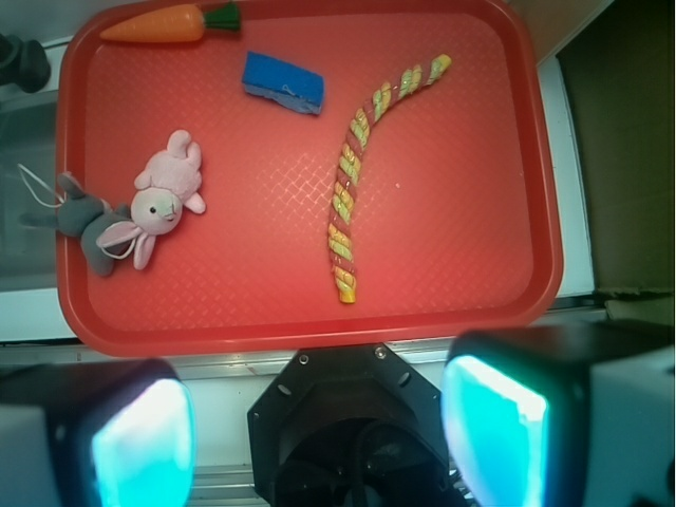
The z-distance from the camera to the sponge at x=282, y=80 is 277 mm.
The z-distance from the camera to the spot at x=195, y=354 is 268 mm.
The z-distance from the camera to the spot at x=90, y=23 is 285 mm.
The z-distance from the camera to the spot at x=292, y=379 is 257 mm.
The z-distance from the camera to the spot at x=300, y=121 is 290 mm.
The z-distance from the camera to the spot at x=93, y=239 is 256 mm.
